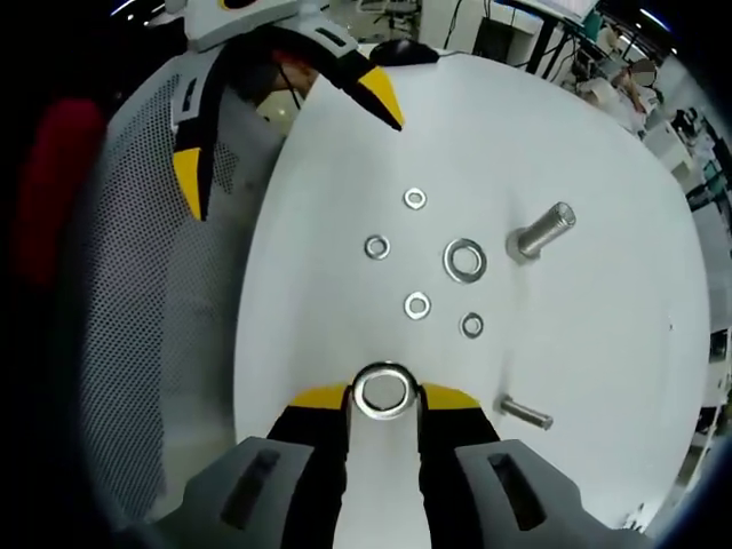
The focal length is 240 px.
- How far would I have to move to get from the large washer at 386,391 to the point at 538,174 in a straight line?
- ~26.0 cm
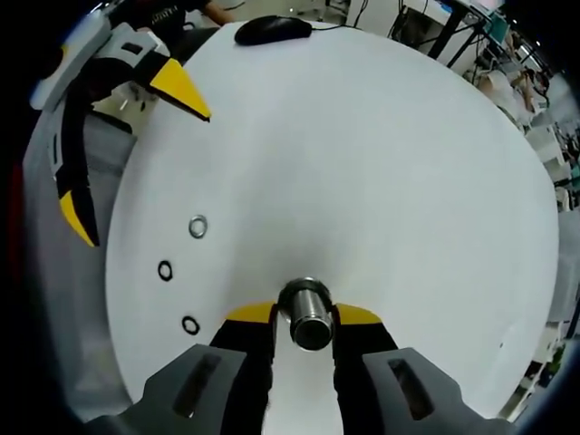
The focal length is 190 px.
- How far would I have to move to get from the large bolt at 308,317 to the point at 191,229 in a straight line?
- ~12.2 cm
